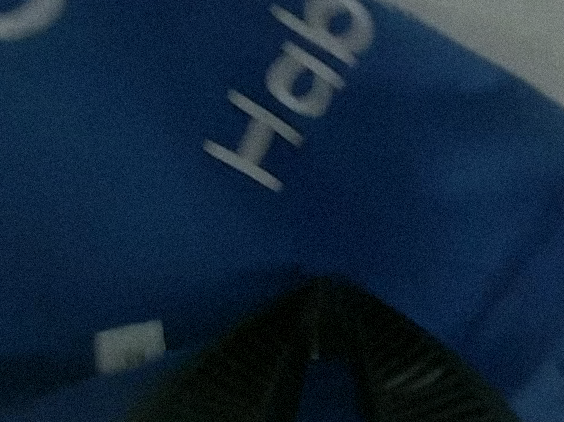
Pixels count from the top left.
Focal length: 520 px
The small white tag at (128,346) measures eleven millimetres across.
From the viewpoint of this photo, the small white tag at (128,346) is one hundred thirty-nine millimetres away.
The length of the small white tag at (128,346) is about nineteen millimetres.
